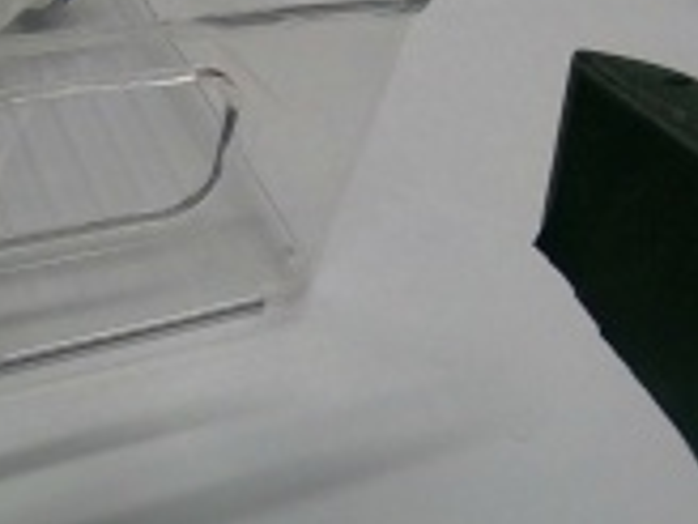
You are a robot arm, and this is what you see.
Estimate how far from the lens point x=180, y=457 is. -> 171 millimeters.
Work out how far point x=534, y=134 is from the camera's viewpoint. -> 271 millimeters.
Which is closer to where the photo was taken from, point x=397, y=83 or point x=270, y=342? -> Point x=270, y=342.
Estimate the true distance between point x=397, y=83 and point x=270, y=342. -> 107 millimeters.
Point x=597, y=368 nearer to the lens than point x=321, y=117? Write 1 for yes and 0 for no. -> 0
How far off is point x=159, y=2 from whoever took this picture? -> 256 millimeters.
